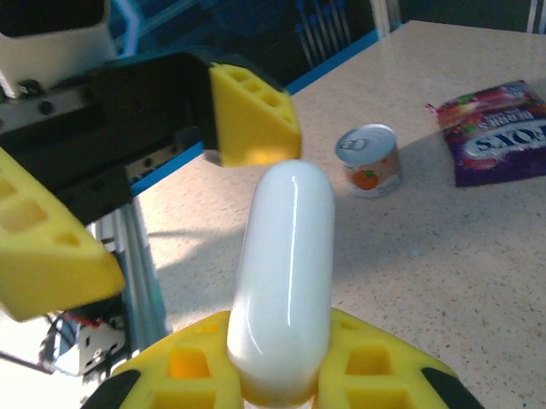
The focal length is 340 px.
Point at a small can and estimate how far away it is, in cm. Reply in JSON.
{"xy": [367, 149], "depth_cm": 40.4}
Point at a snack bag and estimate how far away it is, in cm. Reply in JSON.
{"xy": [493, 127], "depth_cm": 38.1}
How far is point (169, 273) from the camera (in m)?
0.480
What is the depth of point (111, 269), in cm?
9.6
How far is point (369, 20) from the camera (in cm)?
78.0
